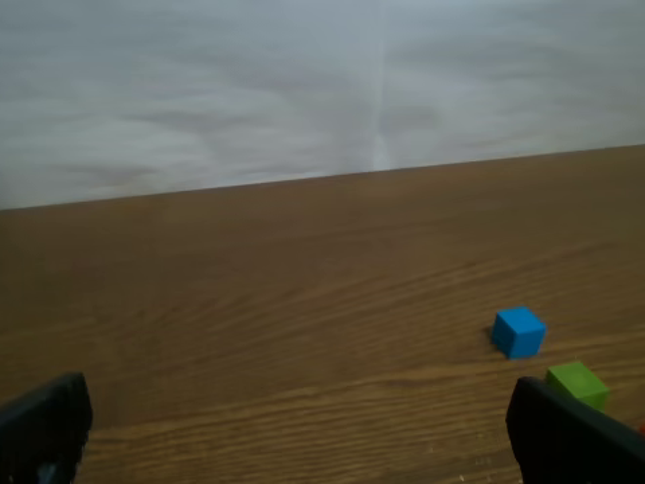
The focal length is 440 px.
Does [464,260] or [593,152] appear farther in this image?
[593,152]

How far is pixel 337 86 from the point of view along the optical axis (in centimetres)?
60.6

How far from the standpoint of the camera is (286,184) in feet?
2.11

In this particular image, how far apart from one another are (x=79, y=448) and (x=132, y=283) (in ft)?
1.18

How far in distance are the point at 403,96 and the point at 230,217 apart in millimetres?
307

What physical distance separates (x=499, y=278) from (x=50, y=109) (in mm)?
559

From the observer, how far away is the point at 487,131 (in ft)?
2.31

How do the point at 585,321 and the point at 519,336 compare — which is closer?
the point at 519,336

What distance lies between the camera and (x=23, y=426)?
0.07 metres

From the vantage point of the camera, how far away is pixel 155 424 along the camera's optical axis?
0.28 meters

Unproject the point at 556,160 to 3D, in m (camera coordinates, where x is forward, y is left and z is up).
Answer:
(0.733, -0.381, 0.133)

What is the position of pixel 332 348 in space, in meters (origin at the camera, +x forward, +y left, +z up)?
(0.352, -0.008, -0.086)

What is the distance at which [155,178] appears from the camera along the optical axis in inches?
23.74

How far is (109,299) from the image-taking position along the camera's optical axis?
0.40m

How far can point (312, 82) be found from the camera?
593 millimetres

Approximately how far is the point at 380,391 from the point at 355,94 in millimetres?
437

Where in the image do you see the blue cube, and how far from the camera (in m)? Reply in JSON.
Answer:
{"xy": [519, 331], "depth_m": 0.335}

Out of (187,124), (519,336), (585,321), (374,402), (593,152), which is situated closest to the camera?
(374,402)
